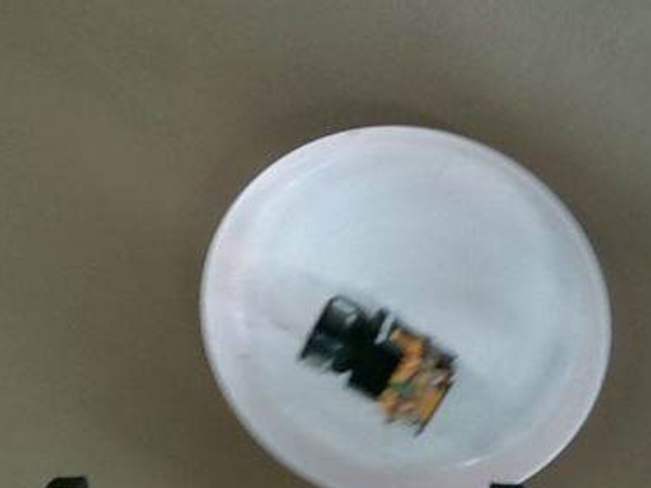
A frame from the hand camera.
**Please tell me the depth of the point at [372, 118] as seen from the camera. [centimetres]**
Its depth is about 30.2 centimeters.

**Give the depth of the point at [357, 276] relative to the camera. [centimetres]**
Depth: 31.8 centimeters.

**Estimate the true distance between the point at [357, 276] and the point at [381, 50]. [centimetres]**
Just about 10.2 centimeters.

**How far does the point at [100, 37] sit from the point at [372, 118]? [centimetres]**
Around 13.8 centimeters.

